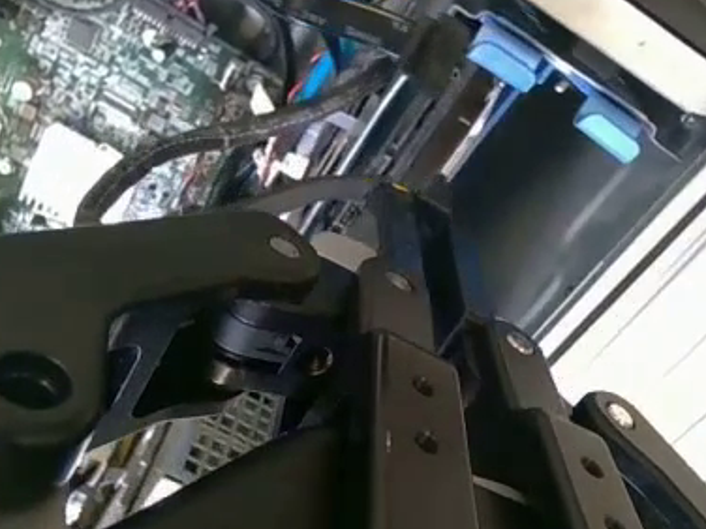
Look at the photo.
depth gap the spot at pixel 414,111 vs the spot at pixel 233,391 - 8.0 cm
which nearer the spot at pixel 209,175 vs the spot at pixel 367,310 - The spot at pixel 367,310
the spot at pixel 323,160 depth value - 27.3 cm
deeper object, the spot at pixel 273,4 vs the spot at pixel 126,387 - The spot at pixel 273,4
